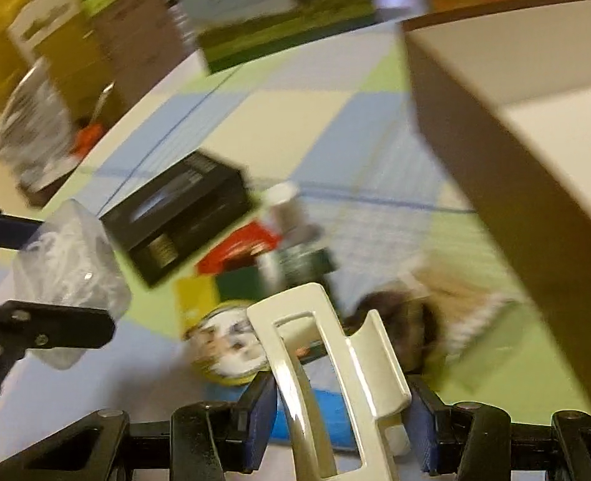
the open cardboard box at <497, 166> / the point at <43, 35> distance (cm): 156
distance from the point at <296, 203> to the point at <123, 223> (cm): 16
Euclidean the point at <321, 36>–the point at <17, 14> (cm): 123
foreground pick, the open cardboard box at <497, 166> vs the point at <564, 172>: open cardboard box at <497, 166>
